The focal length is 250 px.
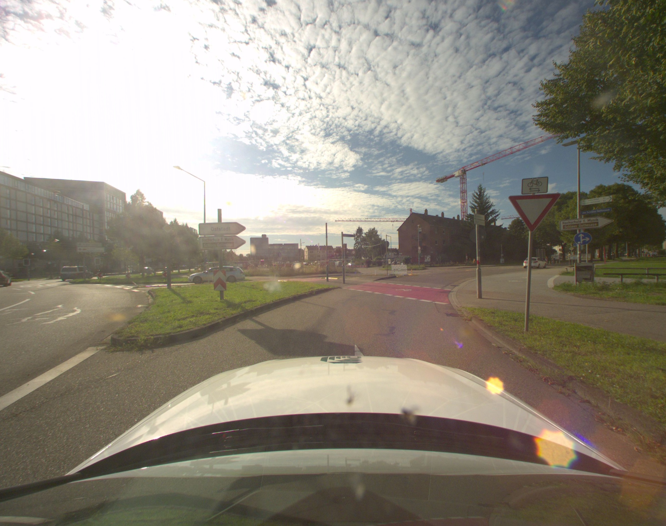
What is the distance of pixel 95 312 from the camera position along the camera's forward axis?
8.34 meters

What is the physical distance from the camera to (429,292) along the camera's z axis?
12137 mm

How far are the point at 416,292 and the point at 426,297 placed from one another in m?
1.34

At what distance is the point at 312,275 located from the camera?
2805 cm

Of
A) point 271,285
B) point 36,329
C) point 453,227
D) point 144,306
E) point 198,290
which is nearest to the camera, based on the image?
point 36,329

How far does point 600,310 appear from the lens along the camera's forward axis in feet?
22.5

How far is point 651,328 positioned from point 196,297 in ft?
44.0

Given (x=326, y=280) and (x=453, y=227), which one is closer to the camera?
(x=326, y=280)

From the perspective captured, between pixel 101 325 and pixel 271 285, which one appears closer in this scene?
pixel 101 325

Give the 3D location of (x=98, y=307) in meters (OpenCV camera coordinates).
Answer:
(-9.19, 1.73, 9.57)

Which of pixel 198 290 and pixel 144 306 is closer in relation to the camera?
pixel 144 306

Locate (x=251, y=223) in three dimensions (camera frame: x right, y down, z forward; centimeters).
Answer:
(-321, -139, 931)

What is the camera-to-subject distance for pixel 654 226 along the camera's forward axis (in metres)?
51.2

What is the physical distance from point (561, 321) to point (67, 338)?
35.7 ft

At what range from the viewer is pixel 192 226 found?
8.84 m

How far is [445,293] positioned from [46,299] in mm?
18595

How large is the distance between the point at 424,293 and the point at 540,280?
10591mm

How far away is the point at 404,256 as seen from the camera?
211 feet

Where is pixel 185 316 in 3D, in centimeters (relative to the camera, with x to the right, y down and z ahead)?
(-389, 138, 638)

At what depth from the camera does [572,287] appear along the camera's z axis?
35.5 ft

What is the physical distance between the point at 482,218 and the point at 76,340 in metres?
12.8

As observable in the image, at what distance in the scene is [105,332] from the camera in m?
5.75

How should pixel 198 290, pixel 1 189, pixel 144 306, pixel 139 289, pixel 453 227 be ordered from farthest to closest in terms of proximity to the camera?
pixel 1 189, pixel 453 227, pixel 139 289, pixel 198 290, pixel 144 306
